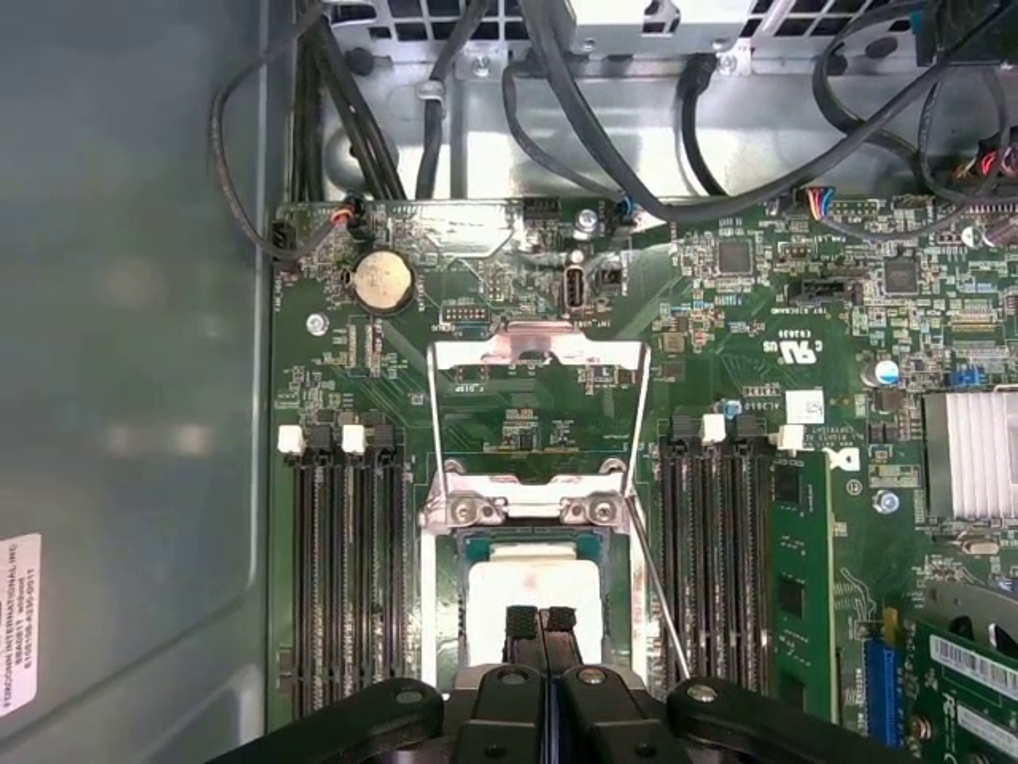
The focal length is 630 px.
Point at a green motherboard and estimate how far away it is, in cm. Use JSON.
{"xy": [415, 343], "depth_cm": 21.9}
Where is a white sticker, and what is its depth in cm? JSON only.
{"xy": [804, 405], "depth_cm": 21.6}
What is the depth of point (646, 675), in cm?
20.9
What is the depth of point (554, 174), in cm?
23.6
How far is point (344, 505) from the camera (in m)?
0.213
